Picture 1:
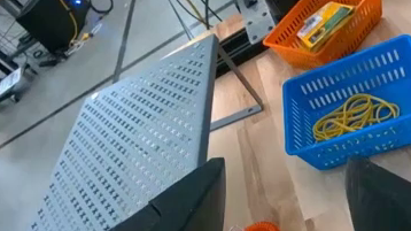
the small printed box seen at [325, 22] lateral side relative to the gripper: right
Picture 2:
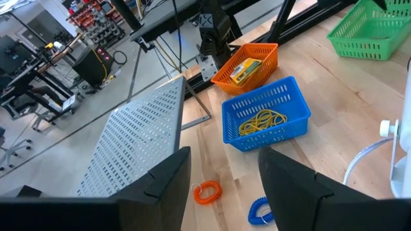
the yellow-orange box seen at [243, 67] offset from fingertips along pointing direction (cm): 43.3
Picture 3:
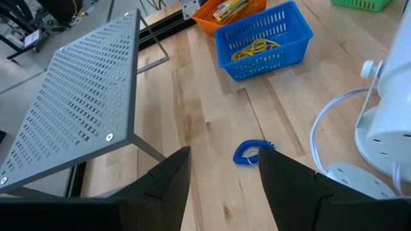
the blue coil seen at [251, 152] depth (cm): 31.2
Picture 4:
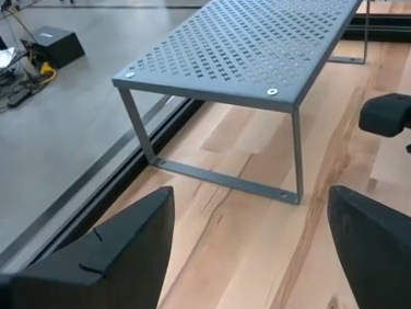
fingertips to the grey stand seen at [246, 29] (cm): 35.3
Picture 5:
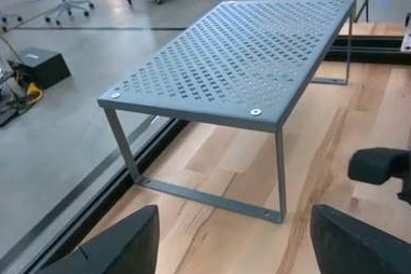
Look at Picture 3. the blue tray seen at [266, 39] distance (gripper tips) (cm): 36.2
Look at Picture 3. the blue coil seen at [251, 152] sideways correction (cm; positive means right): +5.6
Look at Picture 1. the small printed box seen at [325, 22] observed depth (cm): 49.8
